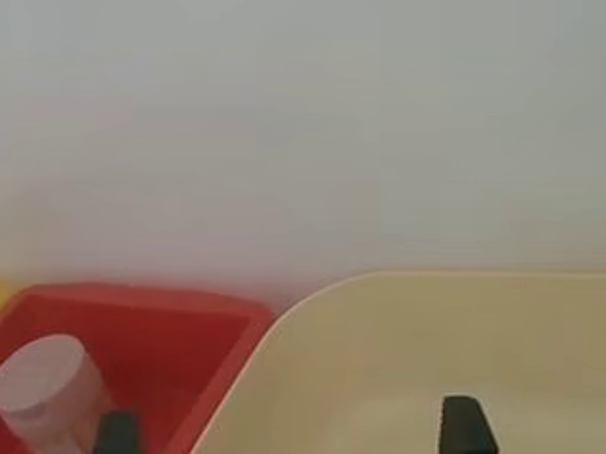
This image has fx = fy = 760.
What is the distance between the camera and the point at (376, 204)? 33.4 cm.
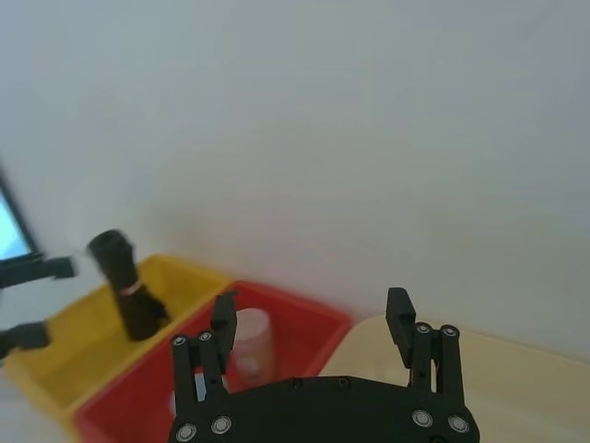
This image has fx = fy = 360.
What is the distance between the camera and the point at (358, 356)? 39.4 cm.
